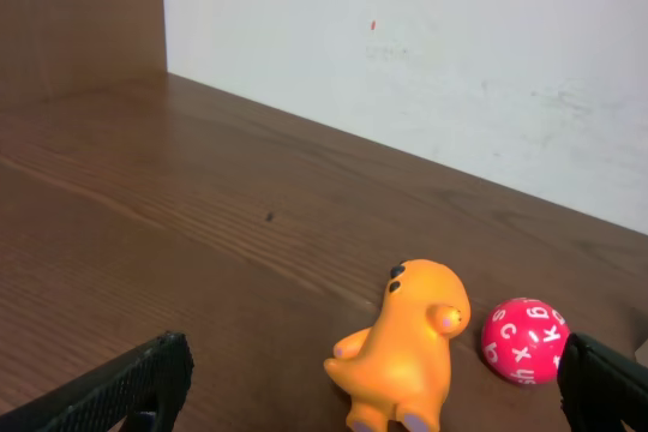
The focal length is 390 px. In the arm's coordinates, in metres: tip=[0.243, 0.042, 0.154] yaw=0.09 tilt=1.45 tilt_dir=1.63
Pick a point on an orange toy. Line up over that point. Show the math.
Orange toy: pixel (391, 365)
Where the gripper would land: below the image
Error right in the image ≈ 0.039 m
Error up in the image ≈ 0.078 m
Image right, in the arm's axes = (cos(yaw), sin(yaw)) = (cos(0.09), sin(0.09)) = (0.996, 0.090)
Image up, in the arm's axes = (-sin(yaw), cos(yaw)) = (-0.090, 0.996)
Move = error right * image right + error up * image up = 0.039 * (0.996, 0.090) + 0.078 * (-0.090, 0.996) = (0.032, 0.081) m
New position = tip + move = (0.243, 0.042) + (0.032, 0.081) = (0.275, 0.123) m
Distance to move = sqrt(0.032^2 + 0.081^2) = 0.087 m
Already lined up (within 0.02 m)? 0.087 >= 0.02, so no
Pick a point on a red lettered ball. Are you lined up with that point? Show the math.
Red lettered ball: pixel (525, 336)
Where the gripper would land: below the image
Error right in the image ≈ 0.144 m
Error up in the image ≈ 0.128 m
Image right, in the arm's axes = (cos(yaw), sin(yaw)) = (cos(0.09), sin(0.09)) = (0.996, 0.090)
Image up, in the arm's axes = (-sin(yaw), cos(yaw)) = (-0.090, 0.996)
Move = error right * image right + error up * image up = 0.144 * (0.996, 0.090) + 0.128 * (-0.090, 0.996) = (0.132, 0.140) m
New position = tip + move = (0.243, 0.042) + (0.132, 0.140) = (0.375, 0.182) m
Distance to move = sqrt(0.132^2 + 0.140^2) = 0.192 m
Lined up (within 0.02 m)? 0.192 >= 0.02, so no
